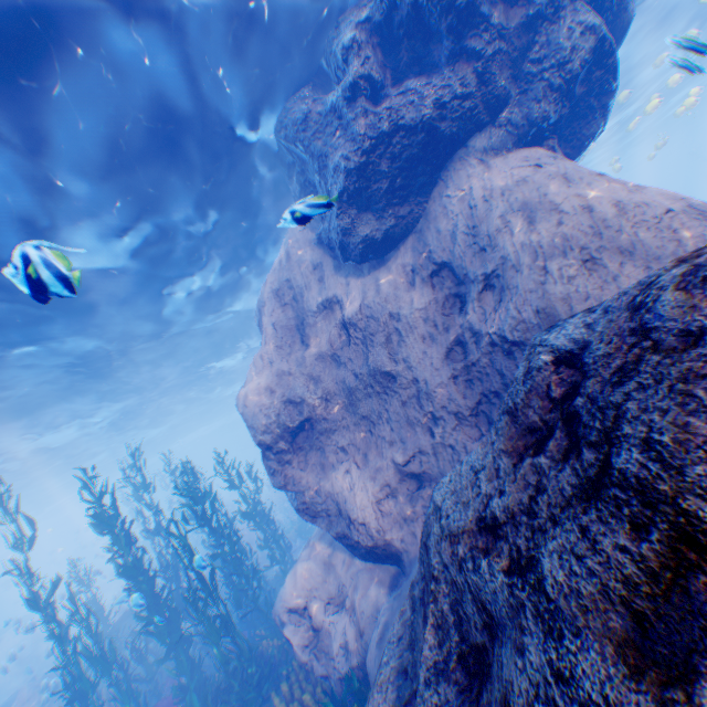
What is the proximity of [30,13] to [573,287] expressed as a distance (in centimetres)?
846

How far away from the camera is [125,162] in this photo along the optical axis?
25.5 feet

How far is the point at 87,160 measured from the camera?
728 cm

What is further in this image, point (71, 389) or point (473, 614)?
point (71, 389)

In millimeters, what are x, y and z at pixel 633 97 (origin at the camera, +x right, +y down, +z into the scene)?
(18740, -17114, 23656)

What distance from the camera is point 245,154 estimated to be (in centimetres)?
946

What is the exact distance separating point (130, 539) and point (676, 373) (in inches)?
474

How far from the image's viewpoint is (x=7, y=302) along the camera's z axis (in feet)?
31.5

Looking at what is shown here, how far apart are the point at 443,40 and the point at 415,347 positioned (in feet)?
18.0

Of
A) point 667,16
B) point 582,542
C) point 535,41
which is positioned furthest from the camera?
point 667,16

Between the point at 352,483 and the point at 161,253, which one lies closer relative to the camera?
the point at 352,483

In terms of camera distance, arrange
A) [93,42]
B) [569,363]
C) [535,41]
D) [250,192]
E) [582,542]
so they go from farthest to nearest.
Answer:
1. [250,192]
2. [535,41]
3. [93,42]
4. [569,363]
5. [582,542]

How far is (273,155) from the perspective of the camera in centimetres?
1007

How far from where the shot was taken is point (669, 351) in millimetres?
1827

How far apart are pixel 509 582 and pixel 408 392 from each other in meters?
5.18

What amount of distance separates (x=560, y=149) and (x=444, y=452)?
6594 mm

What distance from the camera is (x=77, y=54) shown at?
564 cm

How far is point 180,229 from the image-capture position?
10766mm

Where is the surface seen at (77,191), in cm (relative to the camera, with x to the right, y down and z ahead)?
(-607, -356, 779)

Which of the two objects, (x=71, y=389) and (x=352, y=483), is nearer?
(x=352, y=483)

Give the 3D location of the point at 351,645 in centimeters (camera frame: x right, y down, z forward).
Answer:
(-3, 543, 657)

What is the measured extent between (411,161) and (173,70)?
15.6 feet

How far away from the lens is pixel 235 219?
11828 millimetres
